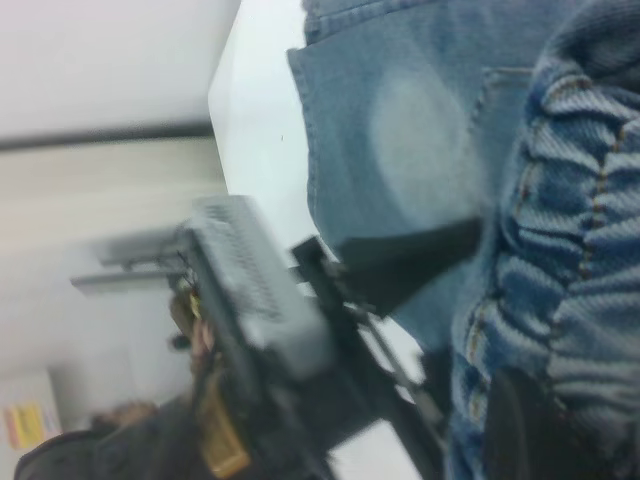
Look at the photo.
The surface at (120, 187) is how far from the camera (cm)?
About 107.8 centimeters

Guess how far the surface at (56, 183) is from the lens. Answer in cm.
About 104.2 centimeters

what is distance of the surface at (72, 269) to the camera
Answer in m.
About 2.663 meters

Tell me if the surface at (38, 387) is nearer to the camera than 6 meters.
Yes

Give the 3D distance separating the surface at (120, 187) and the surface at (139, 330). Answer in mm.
About 2075 millimeters

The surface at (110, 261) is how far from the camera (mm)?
About 2574 millimeters

